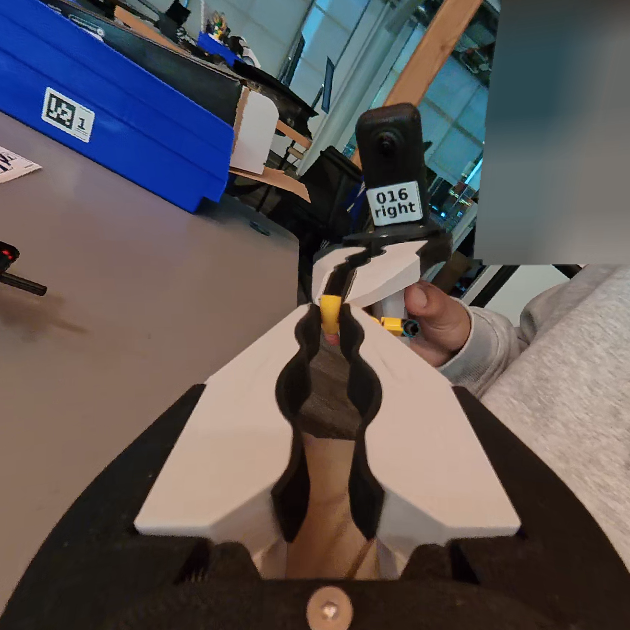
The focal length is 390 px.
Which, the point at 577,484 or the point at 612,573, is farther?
the point at 577,484

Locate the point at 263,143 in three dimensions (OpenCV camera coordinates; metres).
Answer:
(-0.059, -0.198, 0.477)

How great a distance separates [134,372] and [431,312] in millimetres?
190

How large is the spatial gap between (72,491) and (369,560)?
14.5 cm

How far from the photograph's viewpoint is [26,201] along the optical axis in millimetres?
294

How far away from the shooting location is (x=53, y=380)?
18.1cm

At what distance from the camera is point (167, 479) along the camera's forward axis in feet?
0.232

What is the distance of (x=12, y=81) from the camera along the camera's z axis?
38.2cm

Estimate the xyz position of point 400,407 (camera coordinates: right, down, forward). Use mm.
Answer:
(20, 21, 86)

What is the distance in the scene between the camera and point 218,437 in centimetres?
8.0

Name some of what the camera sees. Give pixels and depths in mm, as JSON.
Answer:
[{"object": "blue bin", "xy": [50, 87], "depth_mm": 386}]

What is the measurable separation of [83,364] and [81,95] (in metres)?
0.311

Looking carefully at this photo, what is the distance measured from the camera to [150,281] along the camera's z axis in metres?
0.294

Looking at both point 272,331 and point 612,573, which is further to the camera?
point 272,331

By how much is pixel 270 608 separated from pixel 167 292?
0.888ft

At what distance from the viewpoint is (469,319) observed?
314 millimetres

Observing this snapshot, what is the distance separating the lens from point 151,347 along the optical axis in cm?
23.4

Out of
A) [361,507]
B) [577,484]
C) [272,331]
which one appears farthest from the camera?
[577,484]
